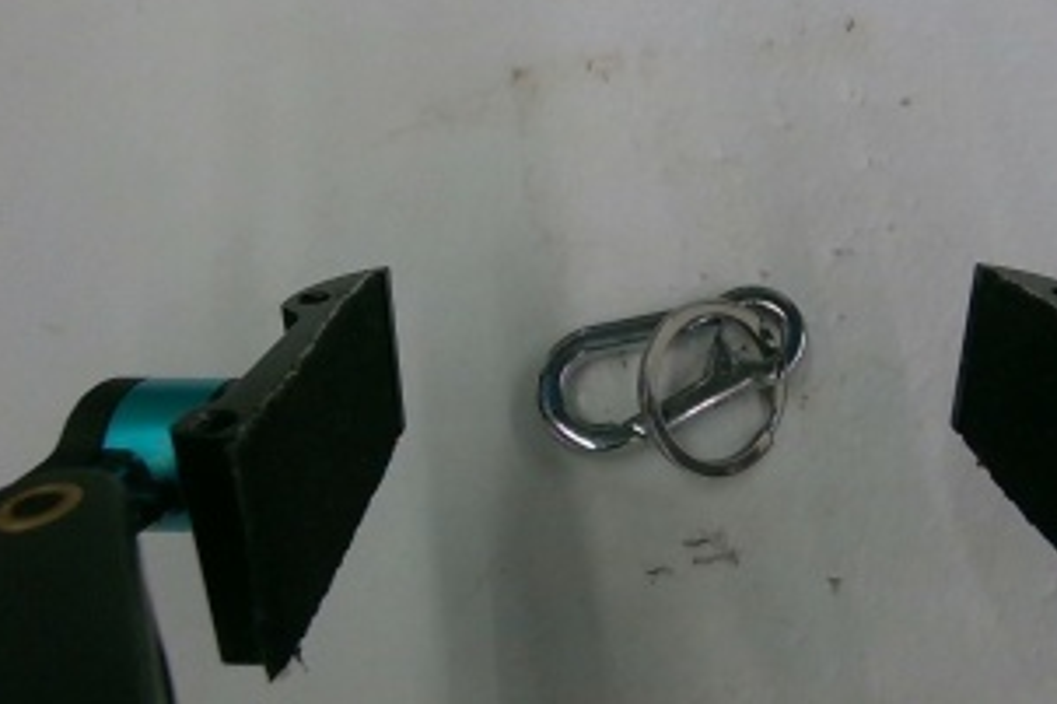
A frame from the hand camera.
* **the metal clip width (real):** 1.0 inches
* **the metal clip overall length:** 1.7 inches
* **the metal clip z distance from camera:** 5.3 inches
